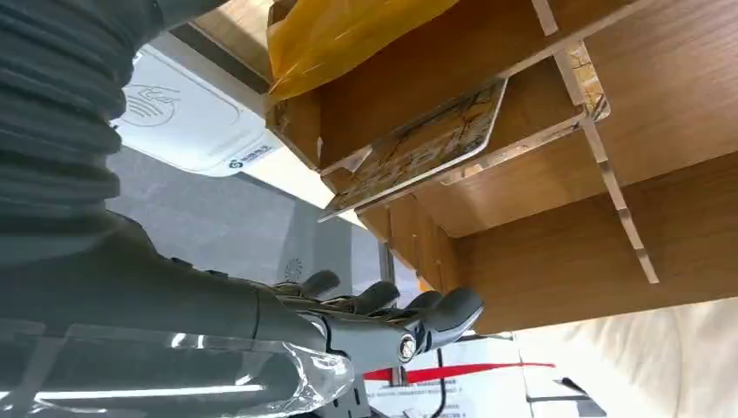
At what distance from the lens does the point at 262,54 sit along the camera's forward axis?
21.1 centimetres

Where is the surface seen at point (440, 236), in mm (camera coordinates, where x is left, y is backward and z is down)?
(-46, -245, 16)

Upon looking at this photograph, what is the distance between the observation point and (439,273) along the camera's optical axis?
8.86 inches

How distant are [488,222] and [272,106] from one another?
0.509ft

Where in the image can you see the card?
(417, 148)

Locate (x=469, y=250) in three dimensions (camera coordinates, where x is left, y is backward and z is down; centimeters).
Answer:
(-6.6, -24.9, 2.6)

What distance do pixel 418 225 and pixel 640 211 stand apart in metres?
0.116

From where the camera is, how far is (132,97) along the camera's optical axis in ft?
0.629

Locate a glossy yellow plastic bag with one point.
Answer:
[348, 30]

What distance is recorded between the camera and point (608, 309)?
182 mm

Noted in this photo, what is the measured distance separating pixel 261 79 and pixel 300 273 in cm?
115.1

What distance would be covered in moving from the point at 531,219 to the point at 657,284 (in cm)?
7.4

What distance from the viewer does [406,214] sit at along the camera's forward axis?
0.710ft

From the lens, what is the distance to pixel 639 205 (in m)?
0.195

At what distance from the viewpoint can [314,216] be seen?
1.400m

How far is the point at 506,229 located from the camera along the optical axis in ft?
0.787
